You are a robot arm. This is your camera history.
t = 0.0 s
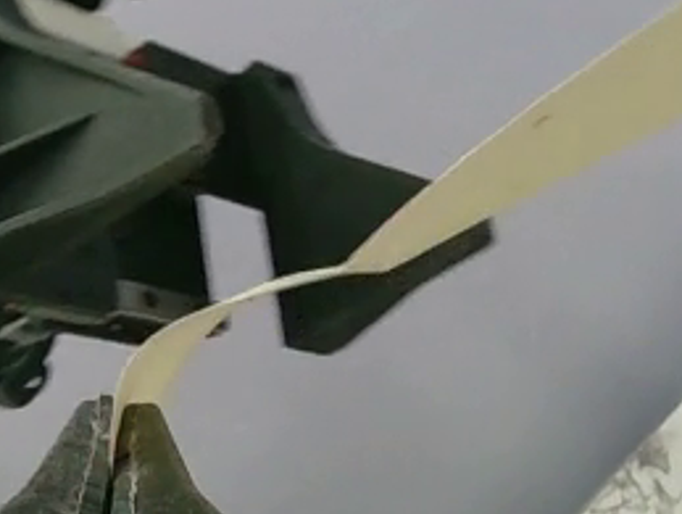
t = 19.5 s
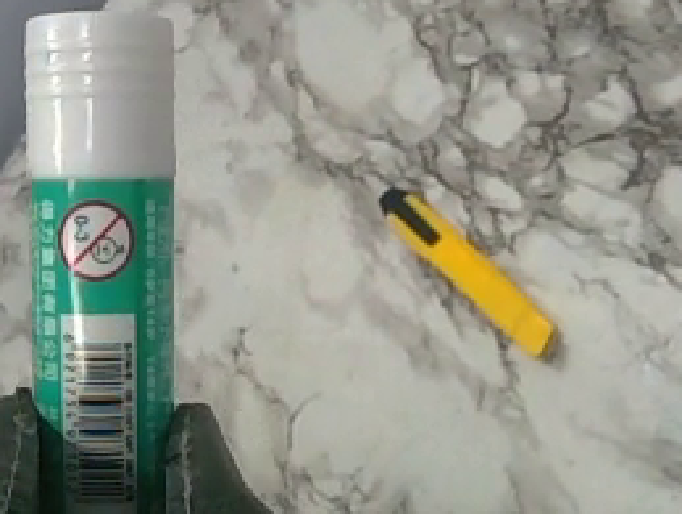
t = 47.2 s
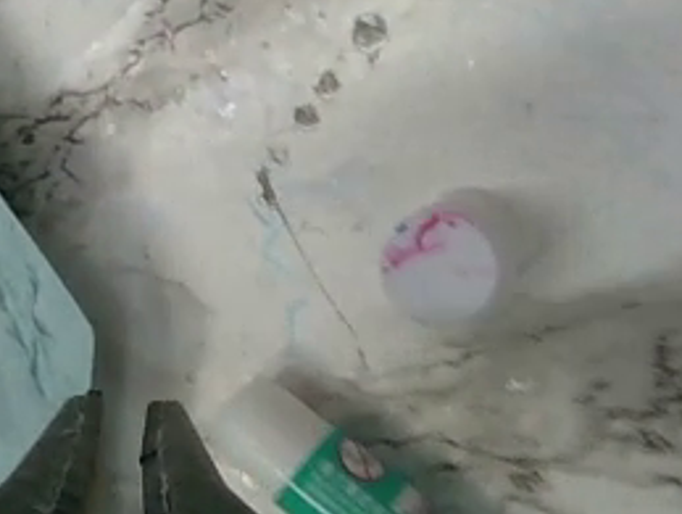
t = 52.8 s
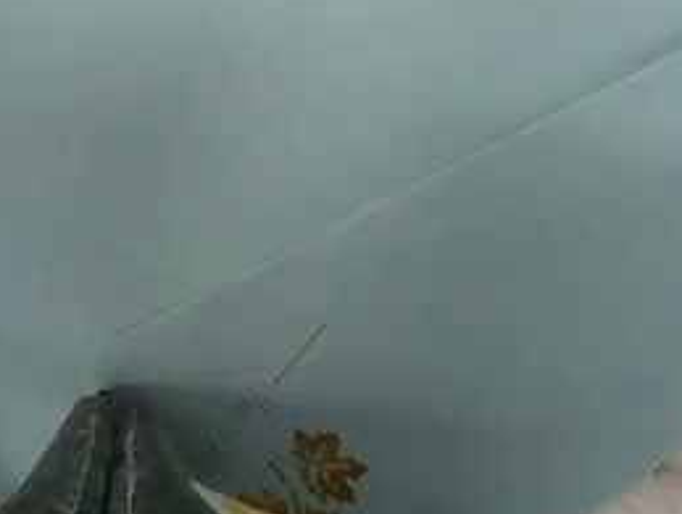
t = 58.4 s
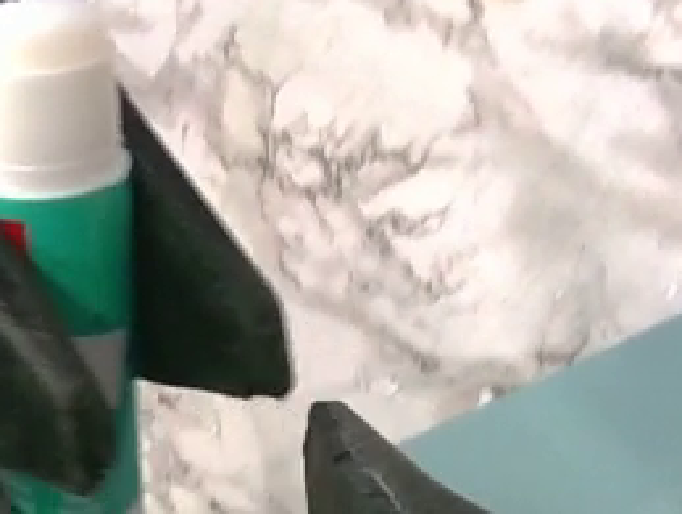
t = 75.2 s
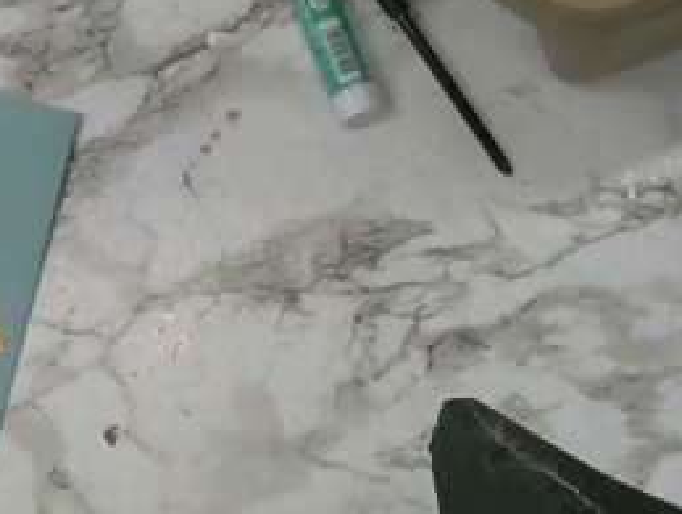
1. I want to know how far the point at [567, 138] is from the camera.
around 44.8cm
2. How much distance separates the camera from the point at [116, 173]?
around 47.6cm
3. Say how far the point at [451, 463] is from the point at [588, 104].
around 32.6cm
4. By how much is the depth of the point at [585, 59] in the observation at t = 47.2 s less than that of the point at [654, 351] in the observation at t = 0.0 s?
61.1cm
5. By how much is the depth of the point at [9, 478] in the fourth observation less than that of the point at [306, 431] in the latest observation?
29.2cm
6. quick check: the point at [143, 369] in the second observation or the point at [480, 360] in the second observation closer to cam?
the point at [143, 369] in the second observation
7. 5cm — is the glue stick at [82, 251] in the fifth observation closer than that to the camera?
no
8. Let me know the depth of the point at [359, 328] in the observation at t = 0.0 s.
around 31.4cm
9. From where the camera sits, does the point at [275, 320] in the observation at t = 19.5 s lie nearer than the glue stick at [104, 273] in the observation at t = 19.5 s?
no
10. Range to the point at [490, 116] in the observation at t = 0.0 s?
around 73.2cm
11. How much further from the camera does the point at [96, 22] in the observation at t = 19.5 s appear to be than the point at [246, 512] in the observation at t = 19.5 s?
around 2.9cm
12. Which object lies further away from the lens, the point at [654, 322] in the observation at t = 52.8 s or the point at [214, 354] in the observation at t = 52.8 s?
the point at [214, 354] in the observation at t = 52.8 s
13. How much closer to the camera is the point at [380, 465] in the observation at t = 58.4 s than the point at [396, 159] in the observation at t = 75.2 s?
34.4cm
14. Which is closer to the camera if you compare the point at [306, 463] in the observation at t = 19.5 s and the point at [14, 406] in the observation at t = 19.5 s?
the point at [14, 406] in the observation at t = 19.5 s
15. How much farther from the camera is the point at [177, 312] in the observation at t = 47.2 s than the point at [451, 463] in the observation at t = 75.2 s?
6.9cm
